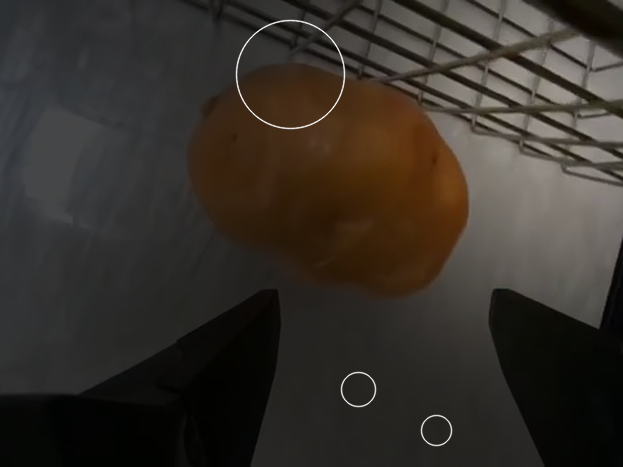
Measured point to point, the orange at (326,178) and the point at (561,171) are 6.8 inches apart.
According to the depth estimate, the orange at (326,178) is 4.1 inches from the camera.
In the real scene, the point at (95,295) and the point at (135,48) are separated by 3.5 inches, point to point.
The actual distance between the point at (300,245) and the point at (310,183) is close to 0.7 inches.
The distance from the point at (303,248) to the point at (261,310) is 1.1 inches.
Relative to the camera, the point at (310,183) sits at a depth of 4.2 inches.
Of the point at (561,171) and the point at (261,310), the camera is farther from the point at (561,171).
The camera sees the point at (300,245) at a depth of 4.5 inches.
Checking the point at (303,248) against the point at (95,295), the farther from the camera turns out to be the point at (95,295).
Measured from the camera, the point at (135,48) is 6.1 inches away.
